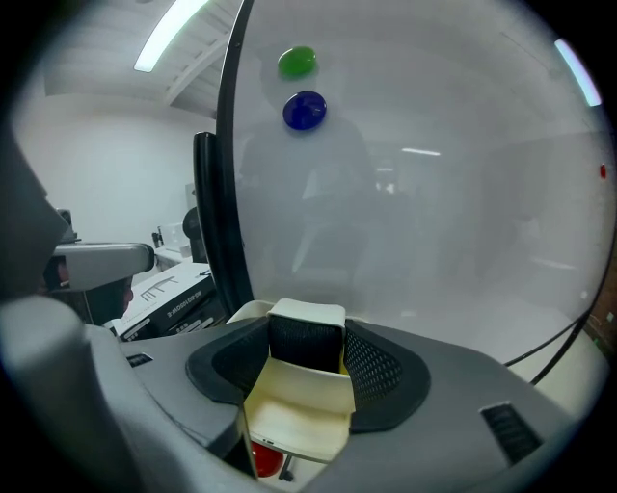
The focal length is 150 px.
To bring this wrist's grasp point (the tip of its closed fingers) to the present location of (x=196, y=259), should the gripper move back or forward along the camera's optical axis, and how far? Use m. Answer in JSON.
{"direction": "forward", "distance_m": 0.685}

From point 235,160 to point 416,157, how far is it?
13.8 cm

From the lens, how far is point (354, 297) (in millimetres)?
117

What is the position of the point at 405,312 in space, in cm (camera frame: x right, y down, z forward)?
(8.9, 6.1, 11.3)

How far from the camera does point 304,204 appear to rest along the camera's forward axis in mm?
102

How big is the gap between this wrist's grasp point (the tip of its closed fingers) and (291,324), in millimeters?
15

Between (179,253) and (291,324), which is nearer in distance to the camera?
(291,324)

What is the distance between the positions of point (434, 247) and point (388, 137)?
82mm

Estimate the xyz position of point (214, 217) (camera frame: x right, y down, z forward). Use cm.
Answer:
(-8.6, -2.7, 11.8)

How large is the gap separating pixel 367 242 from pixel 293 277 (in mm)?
68

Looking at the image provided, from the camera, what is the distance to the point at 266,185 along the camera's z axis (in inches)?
4.15

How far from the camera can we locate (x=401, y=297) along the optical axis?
3.97 inches

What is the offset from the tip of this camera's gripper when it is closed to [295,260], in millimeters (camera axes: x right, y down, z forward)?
(-4, -42, 11)

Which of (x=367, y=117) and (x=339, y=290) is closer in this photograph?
(x=367, y=117)

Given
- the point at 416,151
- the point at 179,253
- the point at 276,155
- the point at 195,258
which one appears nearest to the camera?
the point at 416,151

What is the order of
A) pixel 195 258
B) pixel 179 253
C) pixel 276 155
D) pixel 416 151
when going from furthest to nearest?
pixel 179 253
pixel 195 258
pixel 276 155
pixel 416 151

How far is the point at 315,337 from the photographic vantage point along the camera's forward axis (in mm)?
88

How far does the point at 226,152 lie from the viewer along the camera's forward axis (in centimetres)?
10.4

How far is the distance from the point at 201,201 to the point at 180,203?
2426mm

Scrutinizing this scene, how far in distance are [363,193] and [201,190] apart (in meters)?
0.135

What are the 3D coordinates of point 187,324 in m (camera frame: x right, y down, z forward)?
(-0.424, 0.272, 0.384)

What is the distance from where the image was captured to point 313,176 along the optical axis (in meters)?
0.094

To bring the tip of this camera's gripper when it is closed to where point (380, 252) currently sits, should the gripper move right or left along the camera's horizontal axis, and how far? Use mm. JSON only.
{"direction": "right", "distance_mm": 57}

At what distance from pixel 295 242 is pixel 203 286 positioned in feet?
1.864

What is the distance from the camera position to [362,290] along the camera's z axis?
109 mm

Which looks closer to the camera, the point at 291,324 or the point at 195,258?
the point at 291,324

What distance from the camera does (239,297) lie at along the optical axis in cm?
14.1
